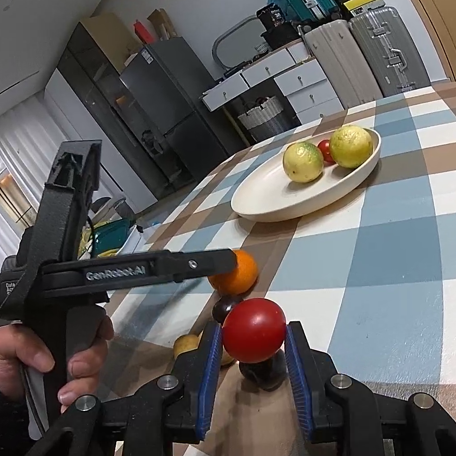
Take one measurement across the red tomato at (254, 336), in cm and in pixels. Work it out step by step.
Actual span ≈ 2.9 cm
Opposite edges: (254, 298), (254, 362)
Span in pixels = 362 - 298 = 64 px
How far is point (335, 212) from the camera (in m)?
0.249
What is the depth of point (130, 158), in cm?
287.5
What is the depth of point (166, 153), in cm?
268.2
